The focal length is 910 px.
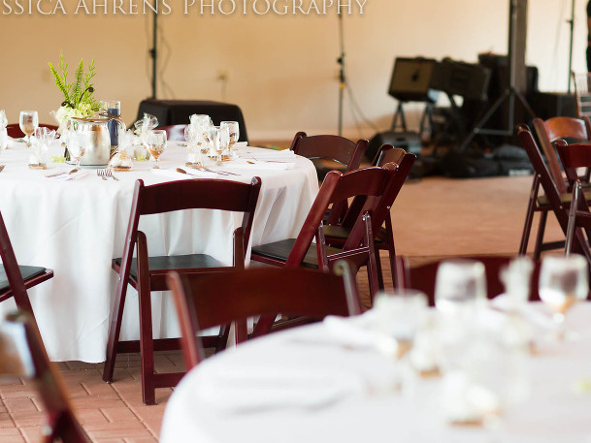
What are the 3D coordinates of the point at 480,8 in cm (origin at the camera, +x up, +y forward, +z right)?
(286, 1213, 248)

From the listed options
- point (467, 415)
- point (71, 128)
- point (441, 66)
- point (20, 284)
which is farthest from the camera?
point (441, 66)

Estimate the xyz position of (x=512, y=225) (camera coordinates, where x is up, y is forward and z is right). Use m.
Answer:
(-0.03, 6.80, 1.63)

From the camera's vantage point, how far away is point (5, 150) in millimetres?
4200

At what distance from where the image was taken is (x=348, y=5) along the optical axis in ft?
38.4

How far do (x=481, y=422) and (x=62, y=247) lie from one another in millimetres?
2350

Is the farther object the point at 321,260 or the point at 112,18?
the point at 112,18

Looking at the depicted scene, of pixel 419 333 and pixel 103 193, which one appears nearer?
pixel 419 333

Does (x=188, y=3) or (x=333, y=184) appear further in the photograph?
(x=188, y=3)

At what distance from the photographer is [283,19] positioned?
37.6ft

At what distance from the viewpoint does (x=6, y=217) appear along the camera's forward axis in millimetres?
3293

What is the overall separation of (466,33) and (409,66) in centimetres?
201

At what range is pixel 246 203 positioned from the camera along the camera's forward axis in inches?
129

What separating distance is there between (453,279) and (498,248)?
4606 mm

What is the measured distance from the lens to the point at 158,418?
3.17 meters

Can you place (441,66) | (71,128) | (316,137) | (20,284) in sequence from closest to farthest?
(20,284)
(71,128)
(316,137)
(441,66)

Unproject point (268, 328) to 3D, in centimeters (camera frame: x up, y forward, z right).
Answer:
(-41, 344, -10)

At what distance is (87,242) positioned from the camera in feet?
10.9

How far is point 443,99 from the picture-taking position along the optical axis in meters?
12.1

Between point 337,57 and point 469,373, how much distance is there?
35.2 ft

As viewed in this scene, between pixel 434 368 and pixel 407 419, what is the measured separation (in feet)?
0.54

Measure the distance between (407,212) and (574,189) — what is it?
9.80 feet

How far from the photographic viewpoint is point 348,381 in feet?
4.72
